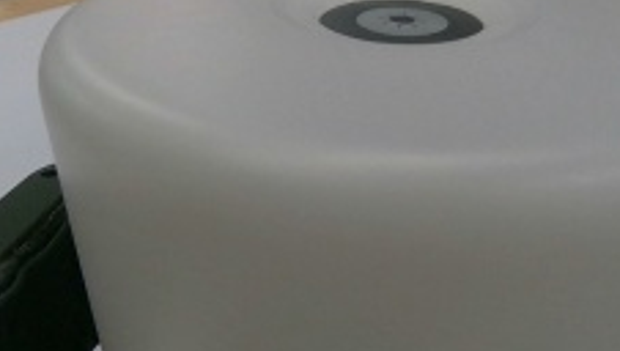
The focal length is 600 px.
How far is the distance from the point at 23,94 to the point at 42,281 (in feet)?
0.948

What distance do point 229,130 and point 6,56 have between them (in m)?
0.370

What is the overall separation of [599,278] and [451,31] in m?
0.029

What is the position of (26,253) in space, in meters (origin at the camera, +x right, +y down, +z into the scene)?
(-0.034, 0.009, 0.072)

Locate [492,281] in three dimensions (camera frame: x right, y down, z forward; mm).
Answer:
(14, 8, 44)

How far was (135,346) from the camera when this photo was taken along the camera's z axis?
62mm

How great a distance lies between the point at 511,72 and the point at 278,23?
0.079ft

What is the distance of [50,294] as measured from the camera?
2.97 inches

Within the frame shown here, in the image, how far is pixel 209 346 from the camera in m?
0.054

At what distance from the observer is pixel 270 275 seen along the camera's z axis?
0.046 meters

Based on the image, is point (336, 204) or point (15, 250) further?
point (15, 250)

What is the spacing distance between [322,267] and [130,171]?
0.69 inches

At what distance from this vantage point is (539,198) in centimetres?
4.2

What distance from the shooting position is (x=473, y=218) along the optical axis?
42 mm

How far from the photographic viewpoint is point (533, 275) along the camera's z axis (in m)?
0.044

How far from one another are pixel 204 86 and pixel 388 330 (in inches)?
1.00

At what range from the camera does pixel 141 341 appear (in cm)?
6.0

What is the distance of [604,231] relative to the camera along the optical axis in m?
0.043

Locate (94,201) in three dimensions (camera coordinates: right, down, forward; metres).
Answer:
(-0.020, 0.002, 0.054)
